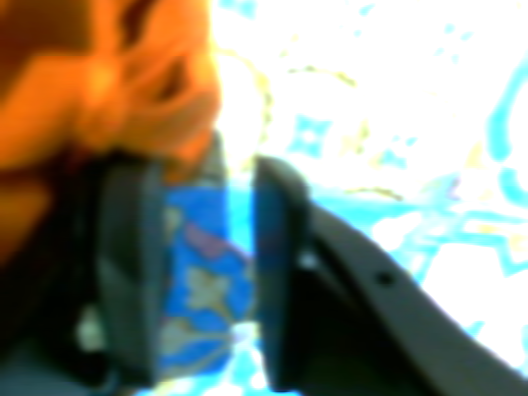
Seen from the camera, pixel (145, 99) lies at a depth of 10.6 centimetres.
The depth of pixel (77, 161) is 10.5 centimetres.
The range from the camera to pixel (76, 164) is 10.5 centimetres.
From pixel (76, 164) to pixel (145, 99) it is 1.8 centimetres.
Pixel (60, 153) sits 10.3 centimetres from the camera.
